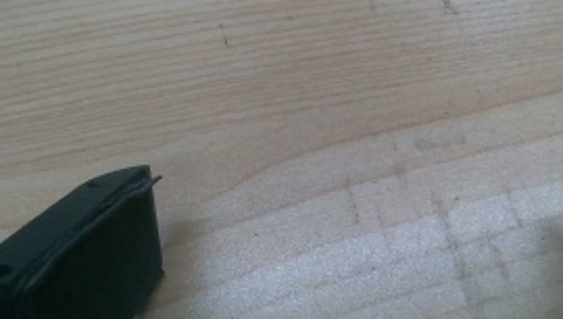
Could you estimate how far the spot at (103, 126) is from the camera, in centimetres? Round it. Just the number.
12

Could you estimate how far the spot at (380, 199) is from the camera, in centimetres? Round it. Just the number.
10

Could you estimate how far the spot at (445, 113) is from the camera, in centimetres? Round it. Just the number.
11

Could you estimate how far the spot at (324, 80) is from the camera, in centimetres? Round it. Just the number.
12

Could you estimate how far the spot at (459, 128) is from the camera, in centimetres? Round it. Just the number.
11

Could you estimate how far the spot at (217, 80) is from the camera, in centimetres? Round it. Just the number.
12

